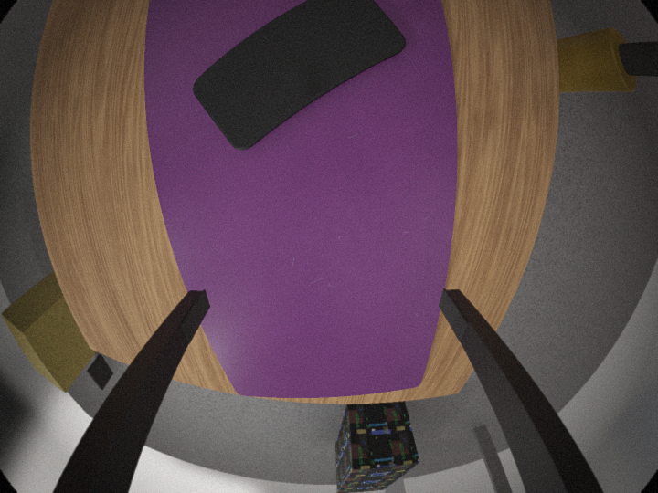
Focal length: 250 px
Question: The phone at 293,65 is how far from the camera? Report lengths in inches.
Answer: 5.0 inches

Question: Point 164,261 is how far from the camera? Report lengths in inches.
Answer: 7.7 inches

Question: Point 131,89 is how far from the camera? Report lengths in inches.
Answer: 5.1 inches

